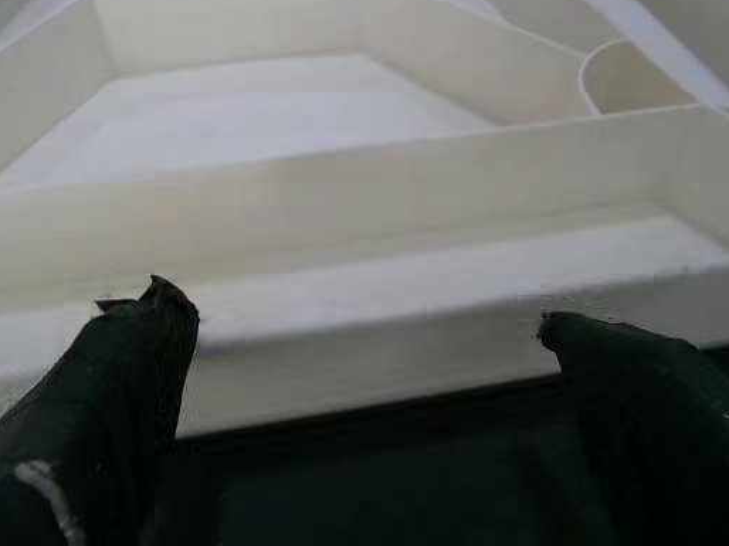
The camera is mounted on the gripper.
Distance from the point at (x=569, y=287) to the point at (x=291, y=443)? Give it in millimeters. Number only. 67
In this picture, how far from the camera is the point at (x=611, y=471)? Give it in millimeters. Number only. 82
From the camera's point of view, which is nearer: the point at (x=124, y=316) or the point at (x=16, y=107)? point at (x=124, y=316)
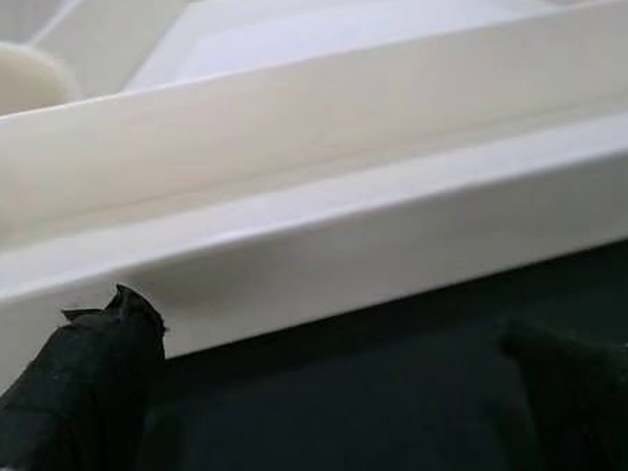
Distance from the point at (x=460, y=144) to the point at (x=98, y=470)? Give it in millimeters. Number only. 138
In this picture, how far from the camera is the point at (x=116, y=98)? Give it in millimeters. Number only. 144
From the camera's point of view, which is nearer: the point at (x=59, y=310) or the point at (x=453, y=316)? point at (x=59, y=310)
